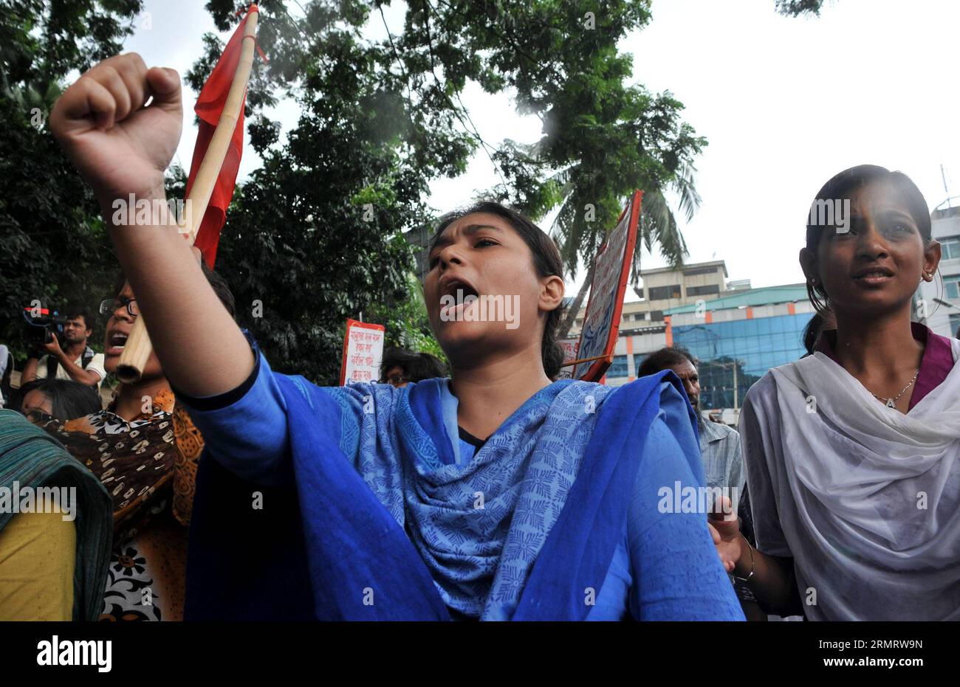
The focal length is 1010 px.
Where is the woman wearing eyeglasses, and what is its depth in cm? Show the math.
Position in the image: (142, 473)
Edge pixels: (122, 274), (145, 620)
Apparent size = √((145 - 122)² + (620 - 274)²) = 347 px
Physical size ≈ 61.6 cm
Distance from the camera = focal length × physical size / apparent size = 1010 × 61.6 / 347 = 179.3 cm
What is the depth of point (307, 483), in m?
1.279
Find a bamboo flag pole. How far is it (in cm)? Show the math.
Position in the image: (197, 193)
Edge pixels: (128, 383), (258, 12)
Apparent size = √((258 - 128)² + (383 - 12)²) = 393 px
Physical size ≈ 67.9 cm
Distance from the camera = focal length × physical size / apparent size = 1010 × 67.9 / 393 = 174.5 cm
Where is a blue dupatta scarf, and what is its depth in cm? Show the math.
Position in the image: (437, 508)
Edge pixels: (191, 550), (698, 462)
Apparent size = √((698 - 191)² + (550 - 462)²) = 515 px
Physical size ≈ 67.9 cm
Distance from the camera = focal length × physical size / apparent size = 1010 × 67.9 / 515 = 133.2 cm
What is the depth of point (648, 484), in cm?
132.9
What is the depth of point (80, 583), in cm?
157.7
